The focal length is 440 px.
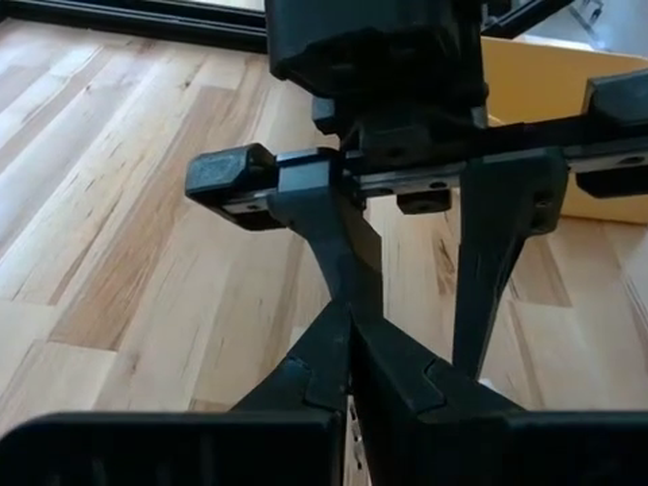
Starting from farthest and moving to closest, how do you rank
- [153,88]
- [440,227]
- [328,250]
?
[153,88] → [440,227] → [328,250]

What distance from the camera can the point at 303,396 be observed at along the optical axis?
60 mm

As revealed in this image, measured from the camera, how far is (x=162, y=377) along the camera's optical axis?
0.711 ft

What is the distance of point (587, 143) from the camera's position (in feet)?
0.46

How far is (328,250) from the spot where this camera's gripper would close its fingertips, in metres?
0.05

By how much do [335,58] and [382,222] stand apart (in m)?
0.20

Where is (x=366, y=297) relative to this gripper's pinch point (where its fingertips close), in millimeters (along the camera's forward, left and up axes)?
(50, -9, 0)

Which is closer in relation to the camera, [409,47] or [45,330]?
[409,47]

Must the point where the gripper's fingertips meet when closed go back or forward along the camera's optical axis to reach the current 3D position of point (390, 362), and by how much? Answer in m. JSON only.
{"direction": "back", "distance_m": 0.037}

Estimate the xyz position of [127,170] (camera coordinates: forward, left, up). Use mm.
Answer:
(323, 147, 54)

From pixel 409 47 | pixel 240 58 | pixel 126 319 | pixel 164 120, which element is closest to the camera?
pixel 409 47

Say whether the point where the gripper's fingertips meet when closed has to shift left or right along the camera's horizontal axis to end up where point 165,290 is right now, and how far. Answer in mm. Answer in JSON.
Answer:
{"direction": "left", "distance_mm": 100}

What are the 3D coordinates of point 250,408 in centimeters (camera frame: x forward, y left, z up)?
(5.7, 1.0, -2.2)

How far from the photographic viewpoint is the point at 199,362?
8.86 inches

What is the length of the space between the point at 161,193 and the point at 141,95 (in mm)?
143

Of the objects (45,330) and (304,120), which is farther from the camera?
(304,120)

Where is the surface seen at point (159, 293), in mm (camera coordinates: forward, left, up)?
(251, 95, -29)

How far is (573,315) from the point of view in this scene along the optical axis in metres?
0.28

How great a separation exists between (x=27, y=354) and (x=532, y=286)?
0.30 metres

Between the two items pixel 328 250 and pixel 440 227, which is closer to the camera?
pixel 328 250

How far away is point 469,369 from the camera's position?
0.14 m

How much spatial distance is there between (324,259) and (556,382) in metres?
0.17

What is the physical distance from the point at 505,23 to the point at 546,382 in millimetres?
376

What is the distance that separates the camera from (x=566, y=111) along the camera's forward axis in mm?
419

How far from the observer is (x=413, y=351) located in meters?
0.08

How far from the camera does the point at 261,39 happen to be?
485mm

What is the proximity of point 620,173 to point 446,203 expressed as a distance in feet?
0.20
